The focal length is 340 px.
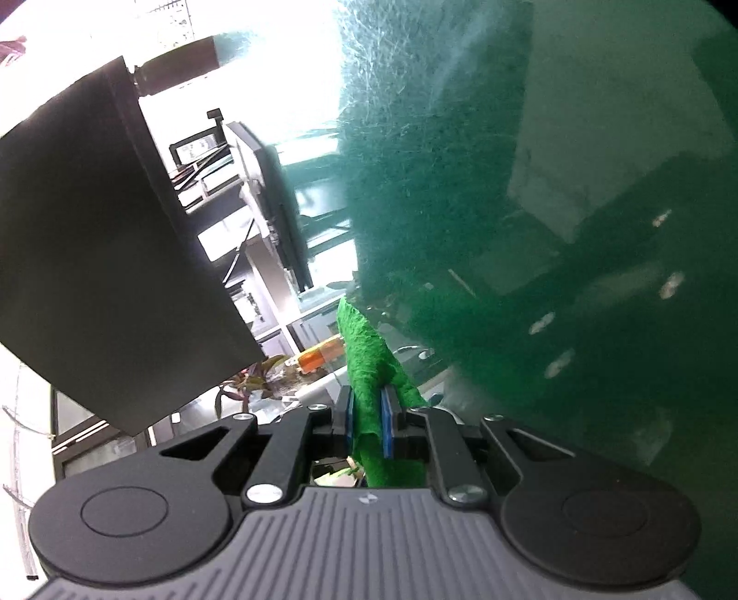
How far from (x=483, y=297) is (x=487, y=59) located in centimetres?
7.9

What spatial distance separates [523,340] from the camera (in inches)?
4.19

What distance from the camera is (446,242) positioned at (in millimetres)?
123

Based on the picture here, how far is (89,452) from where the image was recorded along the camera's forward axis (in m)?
1.256

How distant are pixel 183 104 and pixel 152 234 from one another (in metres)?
3.150

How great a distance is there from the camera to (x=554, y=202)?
71 mm

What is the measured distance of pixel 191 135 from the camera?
2.613m

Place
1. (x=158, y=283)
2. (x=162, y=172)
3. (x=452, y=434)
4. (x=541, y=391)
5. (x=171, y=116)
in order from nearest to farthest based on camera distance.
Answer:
(x=452, y=434), (x=541, y=391), (x=162, y=172), (x=158, y=283), (x=171, y=116)

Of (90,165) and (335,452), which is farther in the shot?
(90,165)

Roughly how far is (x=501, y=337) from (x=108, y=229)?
0.387 m

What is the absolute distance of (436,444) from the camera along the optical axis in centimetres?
7.6

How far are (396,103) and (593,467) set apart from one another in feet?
0.411

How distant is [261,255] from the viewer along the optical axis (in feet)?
6.204

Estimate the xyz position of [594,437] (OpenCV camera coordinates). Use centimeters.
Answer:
(7.3, 4.0, 8.8)

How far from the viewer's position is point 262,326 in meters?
1.672

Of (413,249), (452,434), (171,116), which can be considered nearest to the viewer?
(452,434)

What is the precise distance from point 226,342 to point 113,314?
19.7 centimetres

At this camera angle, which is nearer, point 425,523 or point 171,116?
point 425,523

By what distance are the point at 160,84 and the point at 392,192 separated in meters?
0.534

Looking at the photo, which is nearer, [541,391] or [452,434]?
[452,434]

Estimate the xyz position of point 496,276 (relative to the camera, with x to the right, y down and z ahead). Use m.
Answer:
(0.042, -0.012, 0.106)

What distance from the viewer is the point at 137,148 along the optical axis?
10.11 inches

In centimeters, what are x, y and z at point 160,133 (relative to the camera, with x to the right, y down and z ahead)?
(-196.0, -169.7, 248.1)
